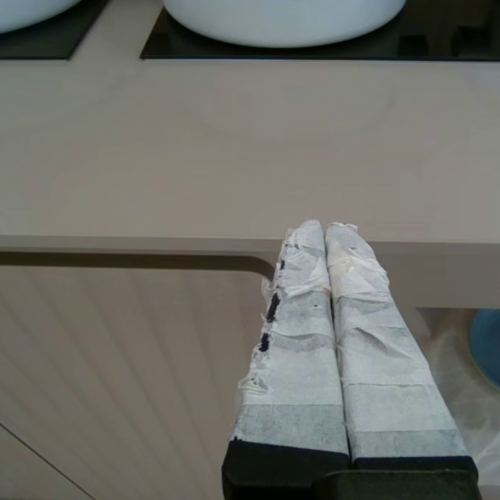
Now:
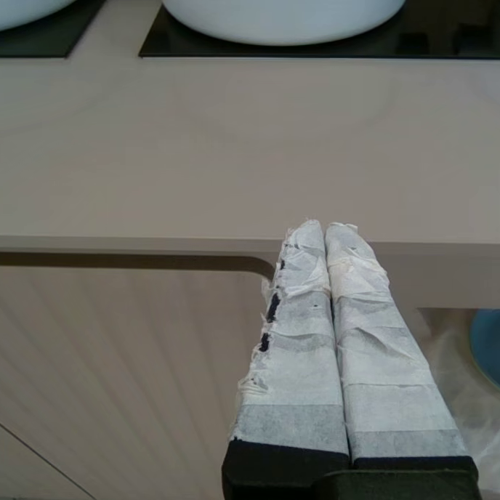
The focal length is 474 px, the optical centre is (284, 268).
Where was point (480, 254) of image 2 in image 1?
[479, 254]
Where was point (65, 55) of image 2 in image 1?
[67, 57]
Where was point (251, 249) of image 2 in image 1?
[252, 249]
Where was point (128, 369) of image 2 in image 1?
[130, 369]
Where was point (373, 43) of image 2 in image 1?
[374, 46]
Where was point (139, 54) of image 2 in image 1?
[141, 56]
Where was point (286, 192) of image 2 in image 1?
[287, 192]
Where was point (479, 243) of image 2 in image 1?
[478, 243]
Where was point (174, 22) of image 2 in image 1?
[175, 24]
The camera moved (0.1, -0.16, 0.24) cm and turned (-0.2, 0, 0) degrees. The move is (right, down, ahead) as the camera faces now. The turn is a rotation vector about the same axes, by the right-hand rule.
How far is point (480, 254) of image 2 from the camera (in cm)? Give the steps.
Match in image 1: (479, 254)
Lens distortion: small
Without the rotation = (479, 254) rotated by (0.2, 0, 0) degrees = (479, 252)
Parallax in y = 252 − 254 = -2 px, too small to triangulate
Depth by eye ≈ 33.8 cm
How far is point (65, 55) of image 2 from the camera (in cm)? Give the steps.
Match in image 1: (67, 57)
Lens distortion: small
Without the rotation = (67, 57) rotated by (0.2, 0, 0) degrees = (67, 55)
Parallax in x = 67 − 65 = 2 px, too small to triangulate
Depth by eye ≈ 51.1 cm
